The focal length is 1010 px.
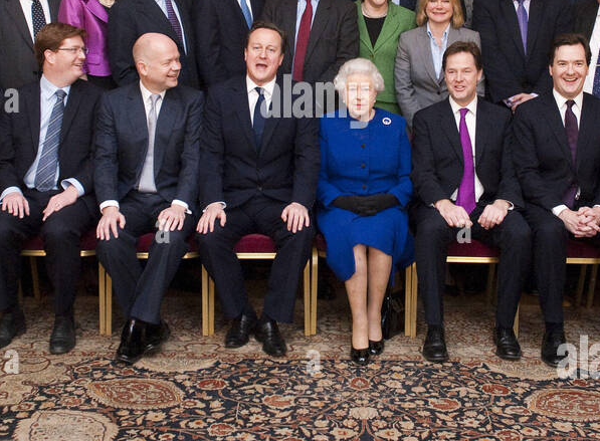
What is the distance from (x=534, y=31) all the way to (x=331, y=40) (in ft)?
4.04

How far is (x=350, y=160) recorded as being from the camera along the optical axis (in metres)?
5.28

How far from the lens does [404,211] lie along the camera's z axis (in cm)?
528

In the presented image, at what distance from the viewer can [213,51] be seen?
236 inches

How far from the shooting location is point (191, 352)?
509cm

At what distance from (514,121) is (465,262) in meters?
0.90

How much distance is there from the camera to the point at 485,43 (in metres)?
5.95

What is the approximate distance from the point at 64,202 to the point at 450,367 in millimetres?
2119

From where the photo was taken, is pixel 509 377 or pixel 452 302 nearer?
pixel 509 377

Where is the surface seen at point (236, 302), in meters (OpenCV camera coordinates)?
(-0.32, 0.41, 5.15)

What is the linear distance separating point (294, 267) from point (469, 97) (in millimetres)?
1314

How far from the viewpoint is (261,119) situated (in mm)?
5365

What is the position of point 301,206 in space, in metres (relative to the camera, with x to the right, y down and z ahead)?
(0.01, -0.07, 5.17)

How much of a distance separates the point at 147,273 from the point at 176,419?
3.21 ft

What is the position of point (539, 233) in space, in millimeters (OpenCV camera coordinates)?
(1206, 64, 5094)

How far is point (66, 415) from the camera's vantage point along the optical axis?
14.0 feet

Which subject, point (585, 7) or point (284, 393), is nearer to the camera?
point (284, 393)

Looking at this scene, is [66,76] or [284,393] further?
[66,76]

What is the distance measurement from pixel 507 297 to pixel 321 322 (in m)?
1.06

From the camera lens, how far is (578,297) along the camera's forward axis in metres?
5.97

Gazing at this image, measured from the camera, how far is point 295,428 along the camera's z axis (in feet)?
13.7
